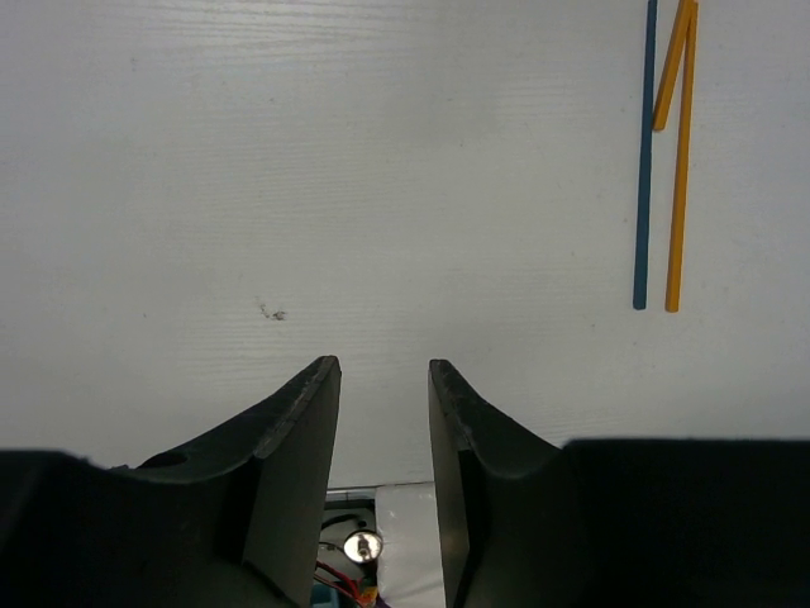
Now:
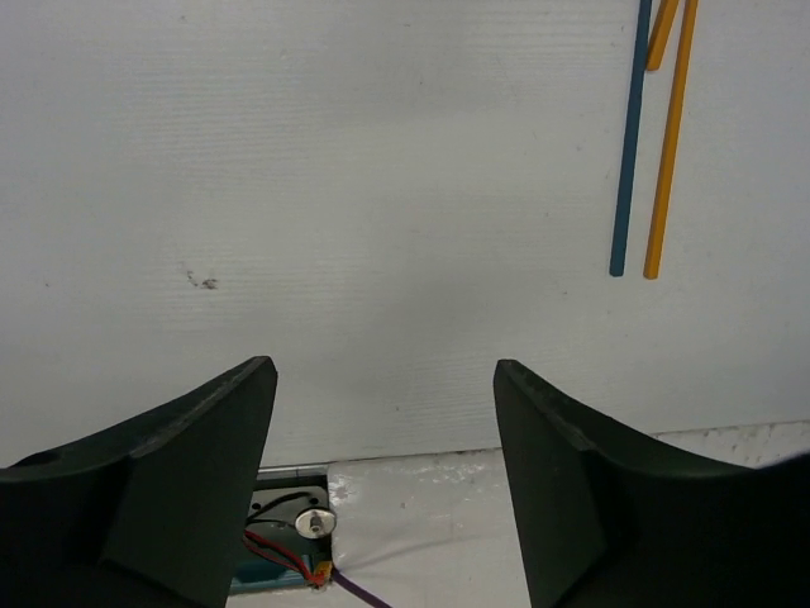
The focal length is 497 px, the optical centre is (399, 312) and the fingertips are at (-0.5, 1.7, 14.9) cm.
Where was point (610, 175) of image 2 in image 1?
[628, 218]
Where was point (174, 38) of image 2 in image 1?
[264, 115]
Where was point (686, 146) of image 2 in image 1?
[695, 192]
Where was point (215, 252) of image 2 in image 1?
[285, 288]
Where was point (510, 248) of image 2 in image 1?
[541, 284]
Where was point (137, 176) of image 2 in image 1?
[226, 224]
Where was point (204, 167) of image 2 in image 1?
[281, 216]
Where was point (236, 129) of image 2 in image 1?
[308, 185]
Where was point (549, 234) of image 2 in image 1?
[576, 271]
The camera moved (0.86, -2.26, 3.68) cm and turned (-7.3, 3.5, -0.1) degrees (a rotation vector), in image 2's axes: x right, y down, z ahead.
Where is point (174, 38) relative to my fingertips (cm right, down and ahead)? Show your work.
Same point in image 1: (264, 115)
Lens distortion: small
With the camera's turn undone = (264, 115) rotated by (7.3, -3.5, 0.1) degrees = (222, 32)
Parallax in x = 222 - 174 = 48 px
Pixels from centre = 222 - 399 = -177 px
Depth = (focal length * move right - pixels from centre * move ahead) / parallax = (497 * 0.86 - (-177) * 3.68) / 48 = (427.42 - (-651.36)) / 48 = 1078.78 / 48 = 22.5 cm
Right of the camera: about -10.4 cm
Down from the camera: about -12.6 cm
Offset = (right, down, depth) - fingertips = (-10.4, -12.6, 22.5) - (-0.5, 1.7, 14.9) = (-9.9, -14.3, 7.6) cm
Between the fingers? no
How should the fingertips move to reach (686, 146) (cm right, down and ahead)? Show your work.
Same point in image 1: (695, 192)
Lens distortion: small
With the camera's turn undone = (695, 192) rotated by (7.3, -3.5, 0.1) degrees = (666, 128)
Parallax in x = 666 - 686 = -20 px
Pixels from centre = 666 - 399 = 267 px
Depth = (focal length * move right - pixels from centre * move ahead) / parallax = (497 * 0.86 - 267 * 3.68) / (-20) = (427.42 - 982.56) / (-20) = -555.14 / (-20) = 27.8 cm
Right of the camera: about 16.3 cm
Down from the camera: about -9.4 cm
Offset = (right, down, depth) - fingertips = (16.3, -9.4, 27.8) - (-0.5, 1.7, 14.9) = (16.8, -11.1, 12.9) cm
Between the fingers? no
